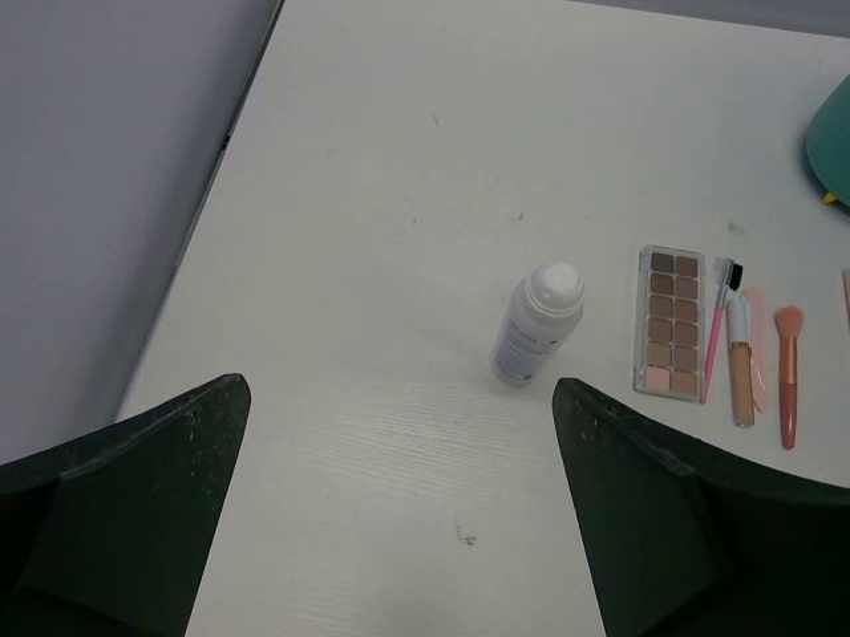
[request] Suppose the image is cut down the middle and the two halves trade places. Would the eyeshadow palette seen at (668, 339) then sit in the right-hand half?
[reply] no
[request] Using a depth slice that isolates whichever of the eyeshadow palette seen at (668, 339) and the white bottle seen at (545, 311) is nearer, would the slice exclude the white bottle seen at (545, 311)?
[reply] no
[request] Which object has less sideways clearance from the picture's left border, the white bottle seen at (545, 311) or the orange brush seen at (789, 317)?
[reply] the white bottle
